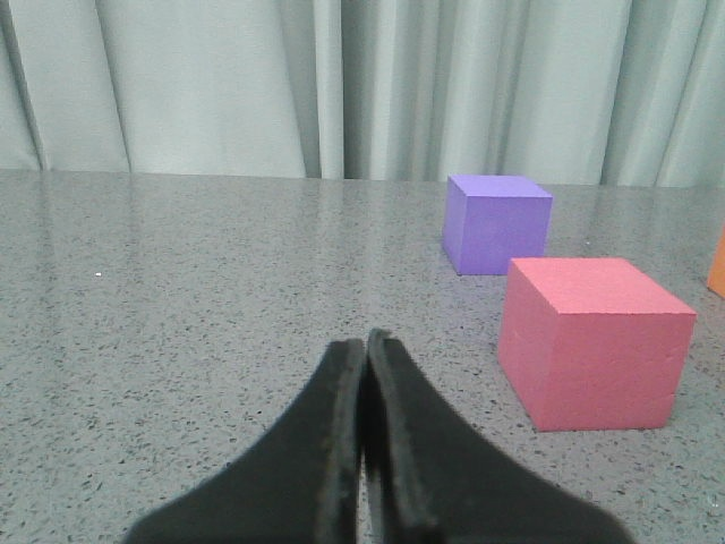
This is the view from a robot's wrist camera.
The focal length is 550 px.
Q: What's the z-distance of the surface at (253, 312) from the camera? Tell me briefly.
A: Close to 33.9 centimetres.
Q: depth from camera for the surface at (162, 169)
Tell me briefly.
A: The depth is 64.0 centimetres.
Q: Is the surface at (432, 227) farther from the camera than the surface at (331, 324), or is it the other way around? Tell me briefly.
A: It's the surface at (432, 227).
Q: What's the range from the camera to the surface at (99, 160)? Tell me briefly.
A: Somewhere near 62.6 centimetres.
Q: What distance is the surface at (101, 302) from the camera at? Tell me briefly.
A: Close to 34.3 centimetres.
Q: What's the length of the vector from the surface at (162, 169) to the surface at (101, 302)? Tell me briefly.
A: Looks like 32.9 centimetres.
